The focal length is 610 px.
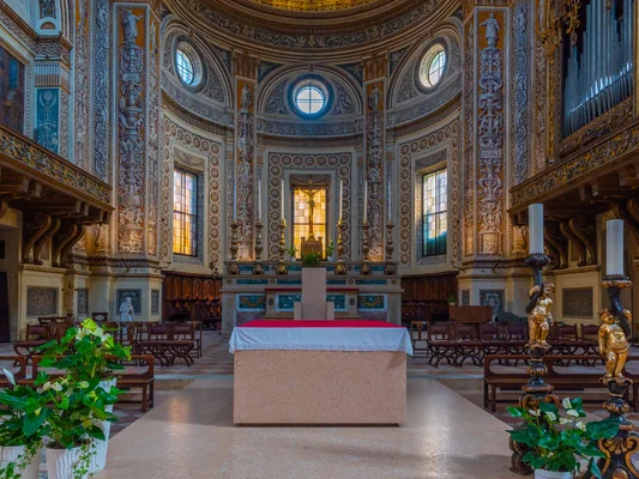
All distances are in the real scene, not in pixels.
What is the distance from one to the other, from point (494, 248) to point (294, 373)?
1326 centimetres

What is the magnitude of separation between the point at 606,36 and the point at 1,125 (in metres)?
11.8

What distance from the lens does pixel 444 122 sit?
2166 cm

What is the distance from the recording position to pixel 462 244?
19318 mm

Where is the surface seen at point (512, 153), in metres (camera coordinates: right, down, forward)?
(5.57, -2.47, 17.61)

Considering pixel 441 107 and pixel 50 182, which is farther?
pixel 441 107

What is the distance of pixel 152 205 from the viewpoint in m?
19.1

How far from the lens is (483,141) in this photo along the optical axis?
18.2 metres

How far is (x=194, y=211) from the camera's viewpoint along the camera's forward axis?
2330 centimetres

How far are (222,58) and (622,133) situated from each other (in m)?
17.1

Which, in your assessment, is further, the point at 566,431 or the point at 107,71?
the point at 107,71

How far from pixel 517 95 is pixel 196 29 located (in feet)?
38.6

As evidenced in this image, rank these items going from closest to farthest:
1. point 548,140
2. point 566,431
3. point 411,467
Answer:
1. point 566,431
2. point 411,467
3. point 548,140

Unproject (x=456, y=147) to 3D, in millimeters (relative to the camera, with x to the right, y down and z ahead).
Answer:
(4648, -3118, 20800)

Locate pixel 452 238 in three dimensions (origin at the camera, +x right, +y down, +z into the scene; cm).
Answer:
(459, -2, 2110)

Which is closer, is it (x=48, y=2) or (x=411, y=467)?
(x=411, y=467)

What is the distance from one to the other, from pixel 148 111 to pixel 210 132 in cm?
509

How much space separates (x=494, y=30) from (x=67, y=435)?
17.8m

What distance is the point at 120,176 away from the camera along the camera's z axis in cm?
1805

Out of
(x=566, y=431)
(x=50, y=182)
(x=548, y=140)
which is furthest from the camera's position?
(x=548, y=140)

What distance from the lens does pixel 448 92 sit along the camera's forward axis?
2121 centimetres

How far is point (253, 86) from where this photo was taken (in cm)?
2448

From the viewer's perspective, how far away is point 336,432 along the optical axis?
5.27 meters
